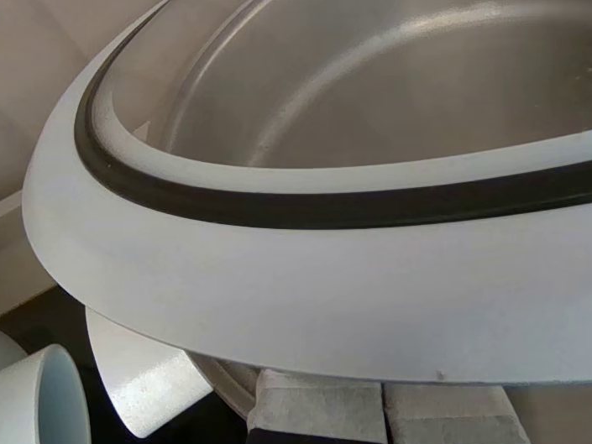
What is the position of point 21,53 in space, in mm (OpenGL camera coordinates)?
(-190, 117, -386)

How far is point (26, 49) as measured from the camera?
0.387m

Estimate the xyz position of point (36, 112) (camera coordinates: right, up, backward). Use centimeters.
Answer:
(-19.5, 8.2, -41.9)

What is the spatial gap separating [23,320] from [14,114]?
0.498 feet

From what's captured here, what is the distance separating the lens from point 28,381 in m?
0.245

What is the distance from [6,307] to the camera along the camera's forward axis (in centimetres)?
39.7

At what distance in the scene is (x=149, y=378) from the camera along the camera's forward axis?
23.6 centimetres

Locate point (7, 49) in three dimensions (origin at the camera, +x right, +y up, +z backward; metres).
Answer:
(-0.197, 0.118, -0.381)

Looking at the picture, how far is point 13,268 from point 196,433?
20.9 centimetres

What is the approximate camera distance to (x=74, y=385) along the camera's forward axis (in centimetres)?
26.8

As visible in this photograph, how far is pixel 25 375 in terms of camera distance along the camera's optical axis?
0.247 metres

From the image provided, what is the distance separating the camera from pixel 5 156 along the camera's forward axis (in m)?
0.431

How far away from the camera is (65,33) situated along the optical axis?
0.388 metres

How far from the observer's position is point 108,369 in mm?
239
